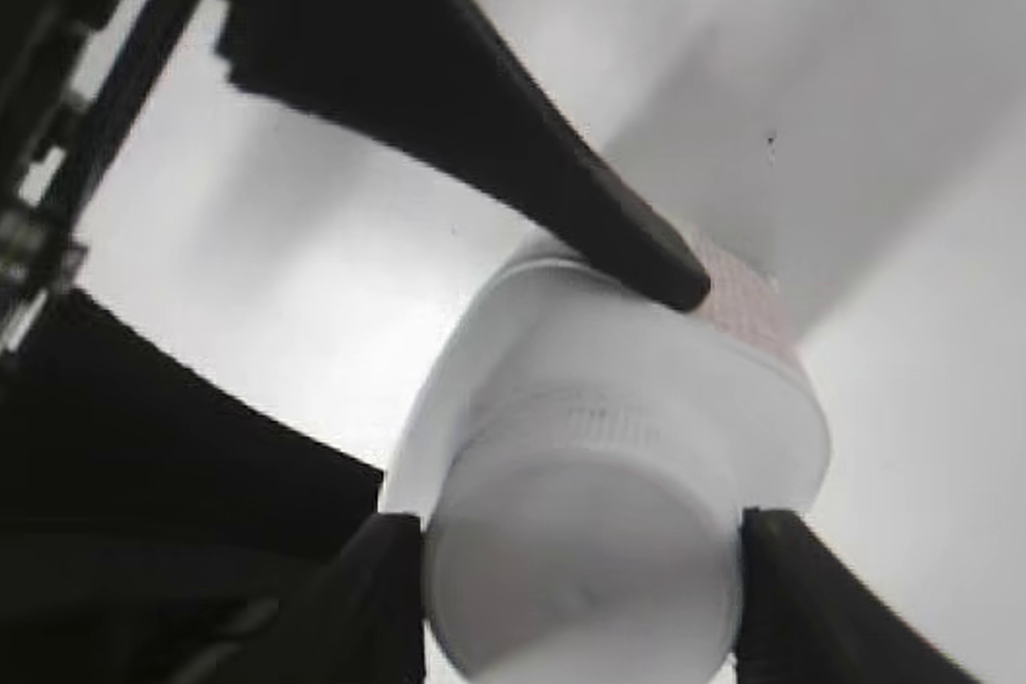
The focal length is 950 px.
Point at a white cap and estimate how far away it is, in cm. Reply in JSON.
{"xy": [575, 634], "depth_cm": 11.4}
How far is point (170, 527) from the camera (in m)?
0.129
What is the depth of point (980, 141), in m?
0.202
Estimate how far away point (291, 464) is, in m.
0.151
